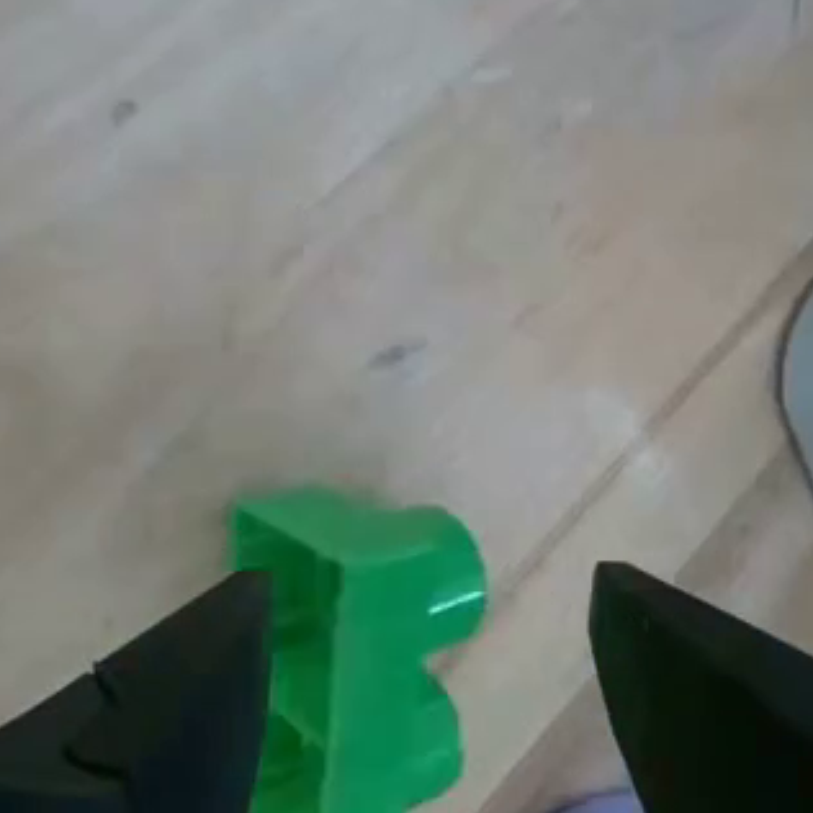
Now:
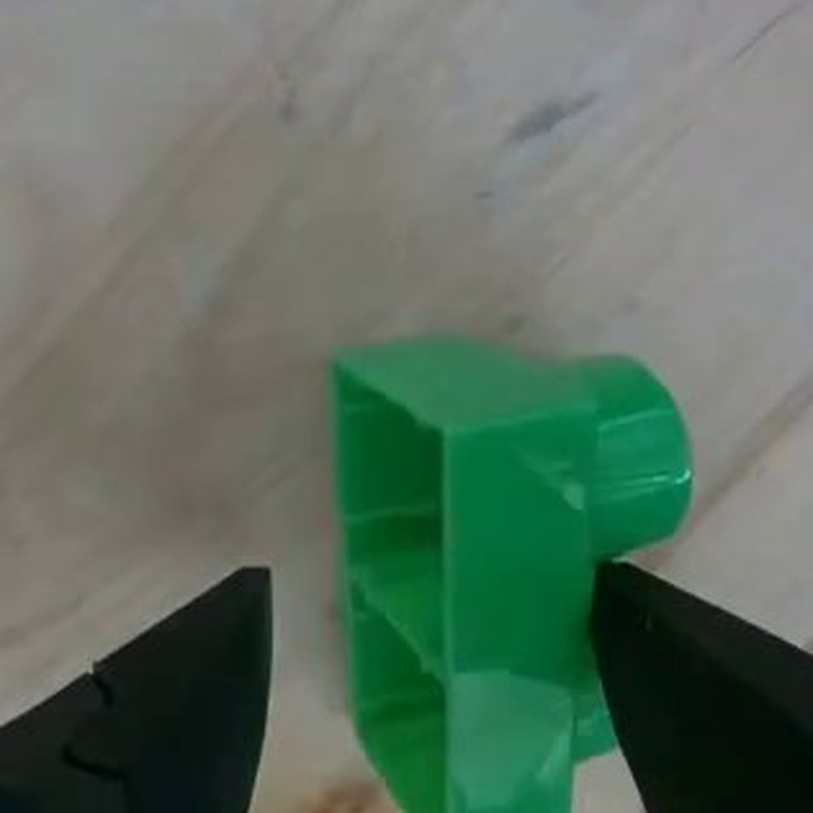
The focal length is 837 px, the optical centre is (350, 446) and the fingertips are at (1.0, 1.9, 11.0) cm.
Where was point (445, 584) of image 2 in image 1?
[333, 671]
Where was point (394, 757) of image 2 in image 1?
out of view
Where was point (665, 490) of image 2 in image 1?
[473, 608]
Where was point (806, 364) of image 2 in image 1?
[550, 522]
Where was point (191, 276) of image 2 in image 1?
[143, 449]
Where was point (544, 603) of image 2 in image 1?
[394, 687]
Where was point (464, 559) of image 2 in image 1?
[349, 657]
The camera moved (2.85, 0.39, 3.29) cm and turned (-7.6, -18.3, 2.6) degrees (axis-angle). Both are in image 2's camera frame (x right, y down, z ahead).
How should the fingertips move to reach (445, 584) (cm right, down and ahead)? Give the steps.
Match in image 1: (333, 671)
Lens distortion: small
Corrected for the turn = (333, 671) rotated by (7.6, 18.3, -2.6) degrees = (613, 557)
Shift in x = 613 - 445 = 168 px
Pixels from centre = 613 - 350 = 263 px
Depth = (focal length * move right - pixels from centre * move ahead) / shift = (837 * 2.85 - 263 * 3.29) / 168 = (2385.45 - 865.27) / 168 = 1520.18 / 168 = 9.0 cm
Right of the camera = (x - centre x) * depth / focal length = (445 - 350) * 9.0 / 837 = 1.0 cm
Down from the camera = (y - centre y) * depth / focal length = (584 - 446) * 9.0 / 837 = 1.5 cm
Offset = (right, down, depth) - fingertips = (1.0, 1.5, 9.0) - (1.0, 1.9, 11.0) = (0.0, -0.4, -2.0) cm
Between the fingers? maybe
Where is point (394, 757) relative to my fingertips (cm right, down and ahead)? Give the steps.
Match in image 1: out of view, so can't triangulate
Depth ≈ 11.7 cm
Right of the camera = (x - centre x) * depth / focal length = (394 - 350) * 11.7 / 837 = 0.6 cm
Down from the camera = (y - centre y) * depth / focal length = (757 - 446) * 11.7 / 837 = 4.3 cm
Offset = (right, down, depth) - fingertips = (0.6, 4.3, 11.7) - (1.0, 1.9, 11.0) = (-0.4, 2.4, 0.7) cm
Between the fingers? no
